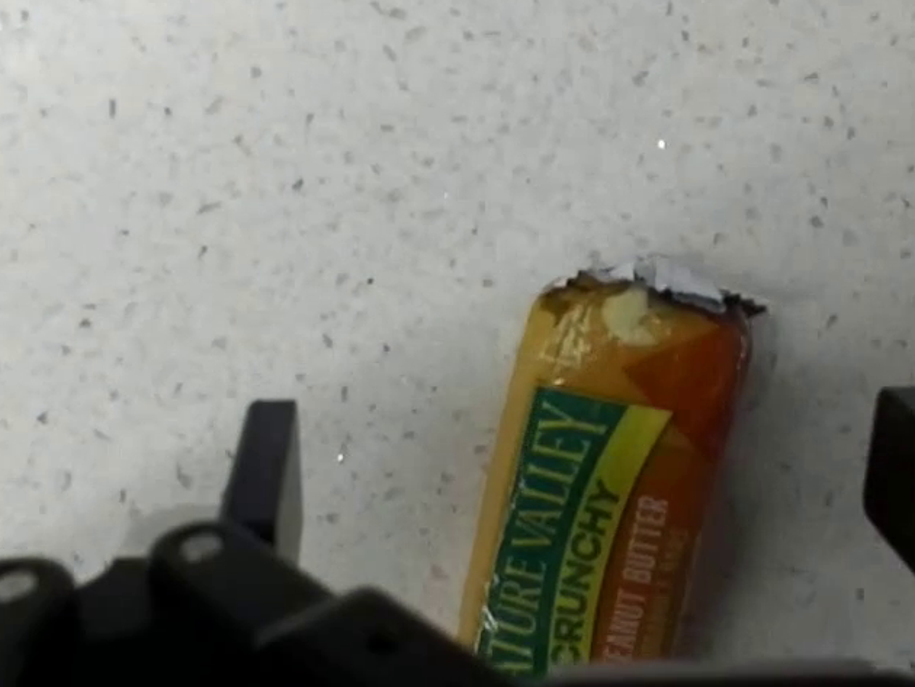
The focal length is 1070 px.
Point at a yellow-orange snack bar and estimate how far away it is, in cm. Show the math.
Location: (638, 333)
Endpoints: (497, 442), (709, 497)
Apparent size = sqrt((709 - 497)**2 + (497 - 442)**2) = 219 px
True size ~ 4.0 cm
Distance = focal length * true size / apparent size = 1070 * 4.0 / 219 = 19.5 cm
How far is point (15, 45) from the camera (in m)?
0.21
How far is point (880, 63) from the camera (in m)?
0.21
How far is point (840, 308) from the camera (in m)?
0.22
